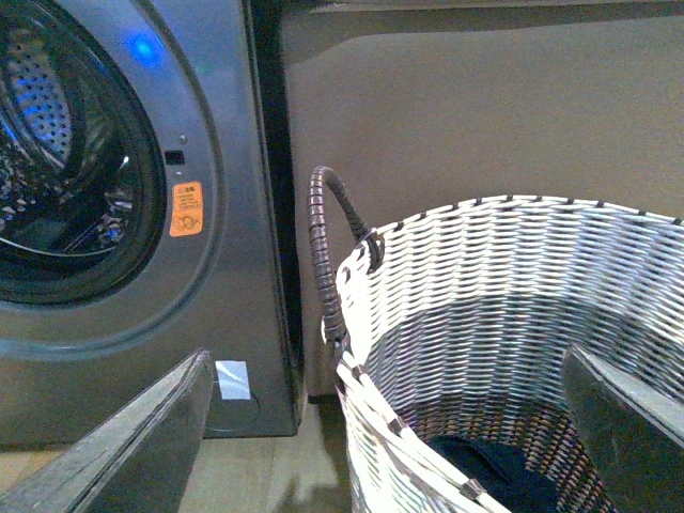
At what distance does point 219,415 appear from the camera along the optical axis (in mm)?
631

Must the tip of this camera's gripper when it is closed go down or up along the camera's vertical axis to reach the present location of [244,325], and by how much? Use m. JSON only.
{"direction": "down", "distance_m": 0.058}

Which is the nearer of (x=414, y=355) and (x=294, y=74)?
(x=294, y=74)

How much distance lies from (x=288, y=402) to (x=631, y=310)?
443 mm

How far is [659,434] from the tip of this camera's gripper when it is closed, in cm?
5.5

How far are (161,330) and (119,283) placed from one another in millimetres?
78

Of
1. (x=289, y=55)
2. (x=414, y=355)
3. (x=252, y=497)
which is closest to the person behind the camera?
(x=289, y=55)

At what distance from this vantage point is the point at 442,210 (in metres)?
0.415

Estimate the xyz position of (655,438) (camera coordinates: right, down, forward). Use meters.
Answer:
(0.055, 0.031, 0.074)

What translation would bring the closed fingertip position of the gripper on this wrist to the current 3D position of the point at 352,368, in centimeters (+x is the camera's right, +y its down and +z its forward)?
(-0.3, 3.2, 11.8)

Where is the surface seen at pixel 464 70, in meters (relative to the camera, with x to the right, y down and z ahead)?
(0.111, -0.174, 0.384)

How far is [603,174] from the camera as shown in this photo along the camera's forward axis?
0.434 m

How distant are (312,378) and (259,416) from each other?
0.316ft

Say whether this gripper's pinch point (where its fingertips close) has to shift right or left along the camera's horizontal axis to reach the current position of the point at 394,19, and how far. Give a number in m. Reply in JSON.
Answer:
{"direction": "right", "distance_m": 0.038}

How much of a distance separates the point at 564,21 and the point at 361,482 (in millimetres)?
400

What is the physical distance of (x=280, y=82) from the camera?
1.327ft

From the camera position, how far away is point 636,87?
39.1 centimetres

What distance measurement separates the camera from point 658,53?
377mm

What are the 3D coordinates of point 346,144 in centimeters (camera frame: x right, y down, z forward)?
(0.4, -11.6, 42.3)

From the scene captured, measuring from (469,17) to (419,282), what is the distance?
245 millimetres

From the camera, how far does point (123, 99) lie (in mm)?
413

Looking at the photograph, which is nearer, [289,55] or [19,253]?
[289,55]

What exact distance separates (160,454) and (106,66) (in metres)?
0.431

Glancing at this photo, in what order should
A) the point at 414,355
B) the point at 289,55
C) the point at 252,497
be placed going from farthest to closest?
the point at 252,497
the point at 414,355
the point at 289,55

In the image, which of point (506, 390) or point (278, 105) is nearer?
point (278, 105)

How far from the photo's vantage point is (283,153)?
43.9 centimetres

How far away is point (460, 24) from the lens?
366 millimetres
